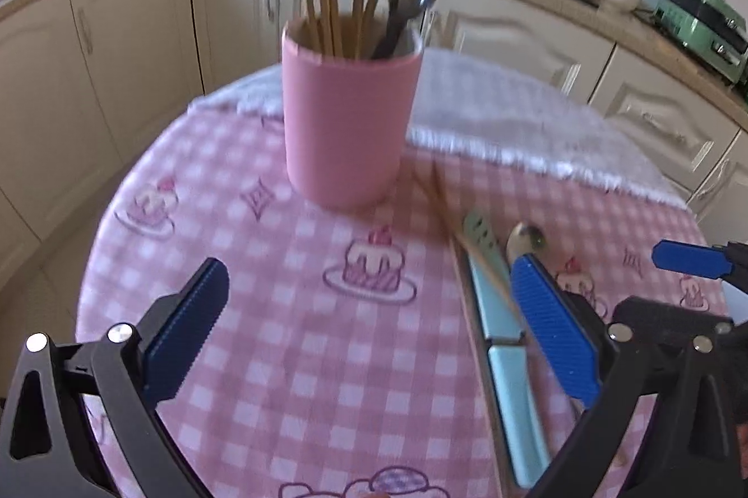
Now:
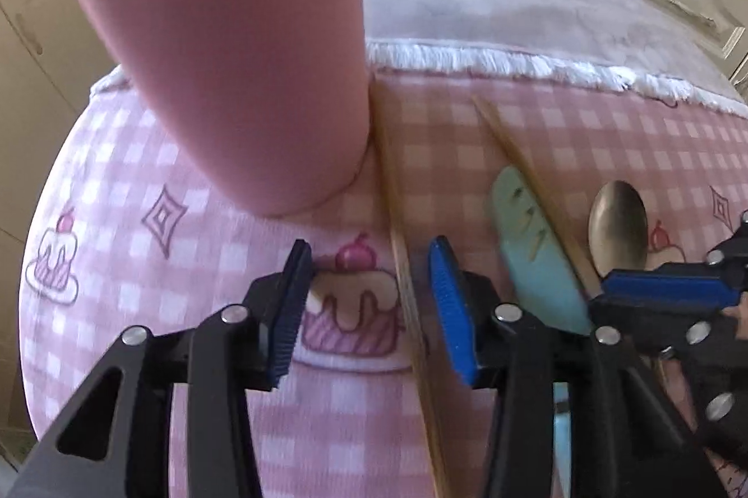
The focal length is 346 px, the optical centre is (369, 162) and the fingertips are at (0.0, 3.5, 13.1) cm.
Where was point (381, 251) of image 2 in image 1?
[395, 238]
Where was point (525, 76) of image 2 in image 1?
[494, 161]
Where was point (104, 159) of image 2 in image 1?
[208, 153]
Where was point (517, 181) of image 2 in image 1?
[479, 218]
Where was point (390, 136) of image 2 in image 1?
[407, 180]
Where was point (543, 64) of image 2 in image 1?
[508, 156]
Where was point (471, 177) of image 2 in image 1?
[451, 211]
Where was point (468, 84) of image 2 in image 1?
[458, 161]
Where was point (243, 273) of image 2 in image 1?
[311, 236]
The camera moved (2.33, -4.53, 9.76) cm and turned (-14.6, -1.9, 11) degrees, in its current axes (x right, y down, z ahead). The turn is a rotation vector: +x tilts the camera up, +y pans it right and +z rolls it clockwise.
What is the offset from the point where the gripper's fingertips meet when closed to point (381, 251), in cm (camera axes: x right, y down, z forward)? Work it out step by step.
Match in image 1: (395, 238)
Lens distortion: small
Without the rotation = (395, 238) rotated by (14.6, 1.9, -11) degrees = (411, 142)
Shift in y = 142 - 251 = -109 px
Pixels from centre = 142 - 162 = -20 px
Depth = (focal length * move down - pixels from centre * move ahead) / shift = (346 * (-4.53) - (-20) * 9.76) / (-109) = (-1567.38 - (-195.2)) / (-109) = -1372.18 / (-109) = 12.6 cm
Right of the camera = (x - centre x) * depth / focal length = (381 - 369) * 12.6 / 346 = 0.4 cm
Down from the camera = (y - centre y) * depth / focal length = (251 - 162) * 12.6 / 346 = 3.2 cm
From the fingertips = (right, down, depth) - fingertips = (0.4, 3.2, 12.6) - (0.0, 3.5, 13.1) = (0.4, -0.3, -0.5) cm
Is that point where the fingertips would close? yes
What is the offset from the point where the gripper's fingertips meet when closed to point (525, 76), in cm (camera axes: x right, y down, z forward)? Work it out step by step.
Match in image 1: (494, 161)
Lens distortion: too large to triangulate
Estimated depth: about 17.0 cm
Right of the camera: about 8.5 cm
Down from the camera: about -4.7 cm
From the fingertips = (right, down, depth) - fingertips = (8.5, -4.7, 17.0) - (0.0, 3.5, 13.1) = (8.5, -8.2, 3.9) cm
Is that point where the fingertips would close? no
